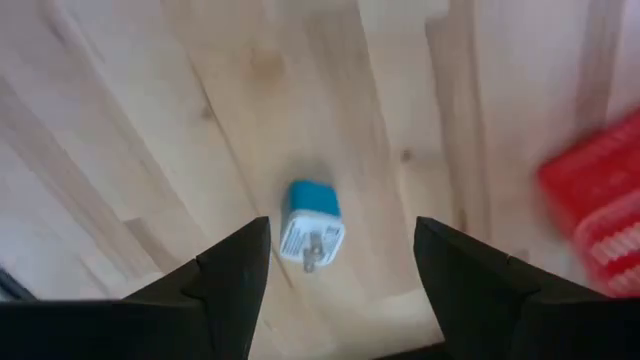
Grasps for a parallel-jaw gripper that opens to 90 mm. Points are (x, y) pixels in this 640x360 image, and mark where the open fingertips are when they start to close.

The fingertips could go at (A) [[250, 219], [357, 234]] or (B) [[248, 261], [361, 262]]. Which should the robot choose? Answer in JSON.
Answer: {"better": "A", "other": "misses"}

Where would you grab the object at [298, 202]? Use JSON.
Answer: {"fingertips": [[263, 218], [354, 211]]}

